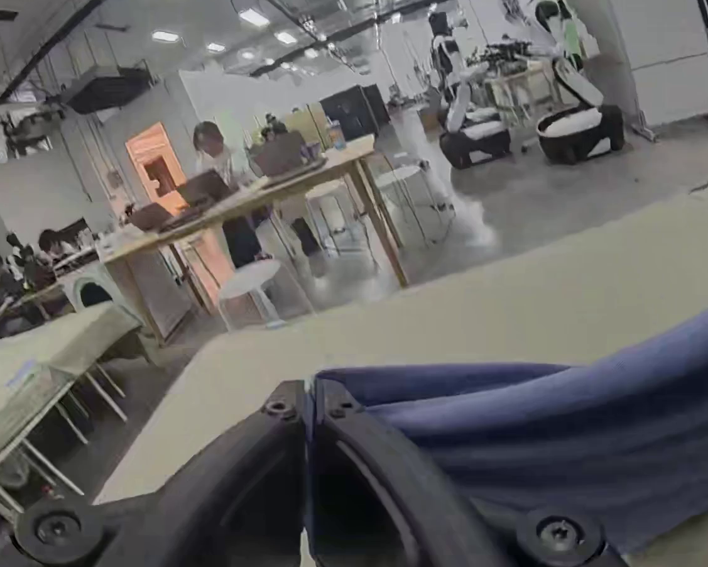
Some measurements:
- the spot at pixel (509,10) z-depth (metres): 3.8
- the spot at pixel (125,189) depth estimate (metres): 6.5
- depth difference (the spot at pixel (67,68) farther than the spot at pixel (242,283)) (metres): 3.2
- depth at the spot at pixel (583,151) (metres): 2.3
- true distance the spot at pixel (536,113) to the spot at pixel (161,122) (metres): 6.5
